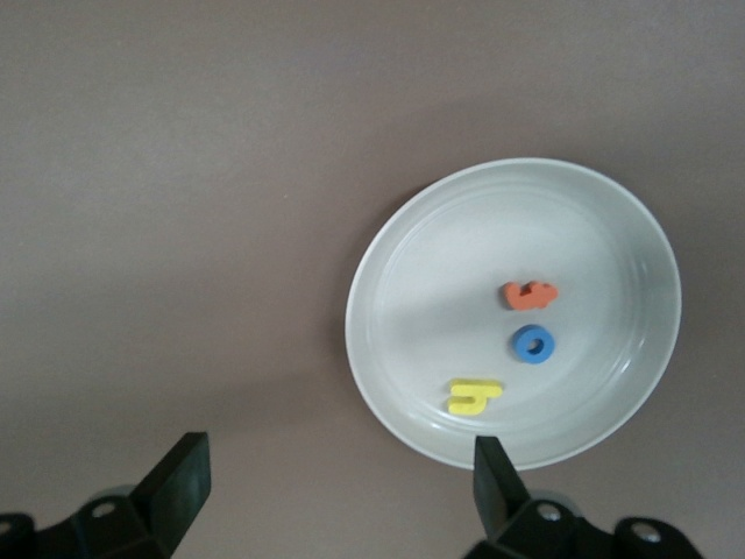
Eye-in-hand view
### Is the beige plate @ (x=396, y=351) sitting left or right of the fingertips?
Right

### How much reach is still needed along the approach axis to get level with the beige plate, in cm? A rough figure will do. Write numbers in words.
Twelve centimetres

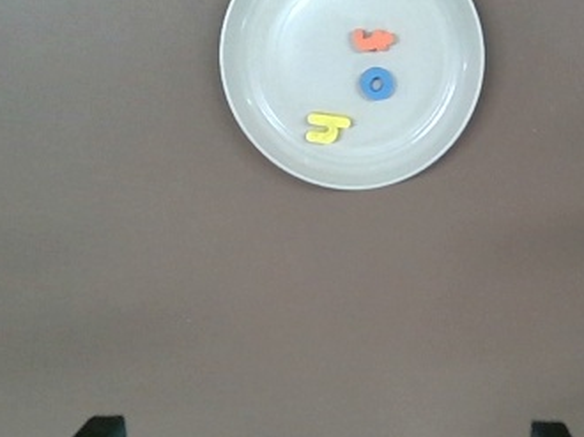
### Is the beige plate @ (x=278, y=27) sitting left or right of the fingertips?
Left

### How much reach is still needed along the approach axis to get level with the beige plate, in cm? A rough figure will do. Write numbers in words.
Thirty-eight centimetres

